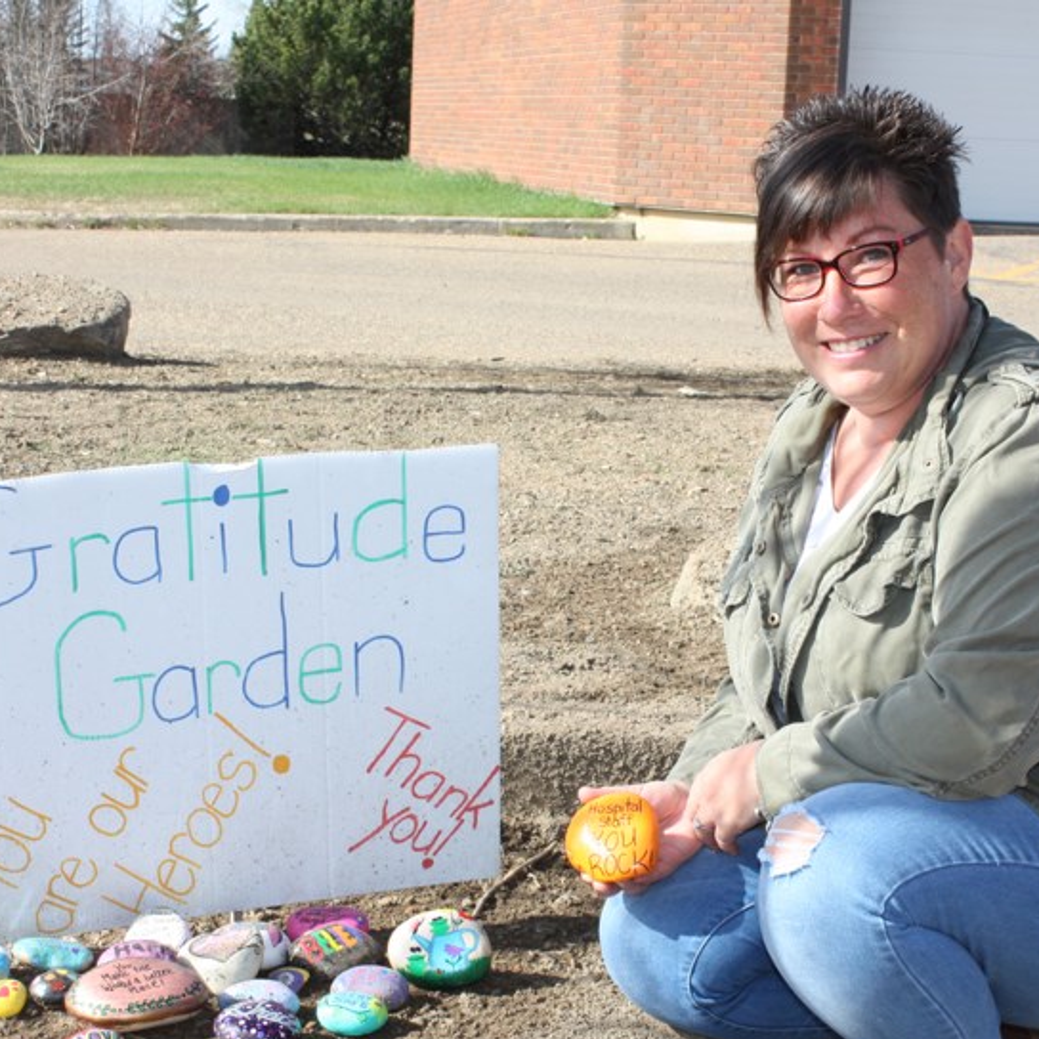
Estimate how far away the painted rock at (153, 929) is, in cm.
298.8
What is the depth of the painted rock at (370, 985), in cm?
287.1
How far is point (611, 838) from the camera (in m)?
2.59
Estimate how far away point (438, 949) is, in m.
2.96
